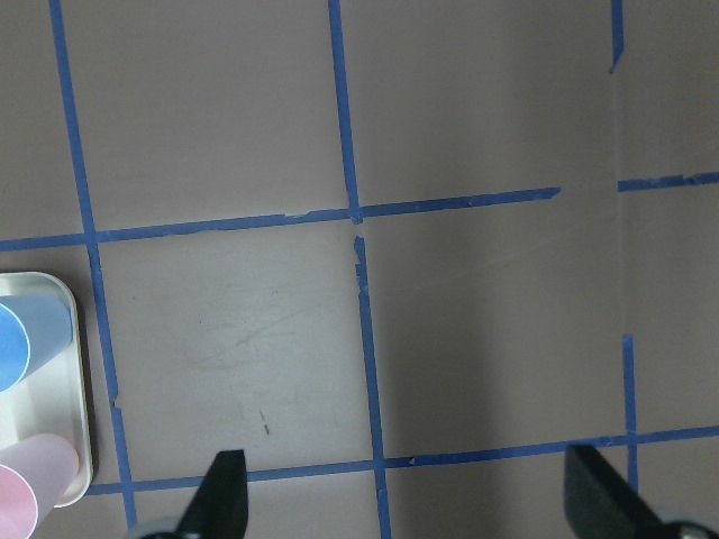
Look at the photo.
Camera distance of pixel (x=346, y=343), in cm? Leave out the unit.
48
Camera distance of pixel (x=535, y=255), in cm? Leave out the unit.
48
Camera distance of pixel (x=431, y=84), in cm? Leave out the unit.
46
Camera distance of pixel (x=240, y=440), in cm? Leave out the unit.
49
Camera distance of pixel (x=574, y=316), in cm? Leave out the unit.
48
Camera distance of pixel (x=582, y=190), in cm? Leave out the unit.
47
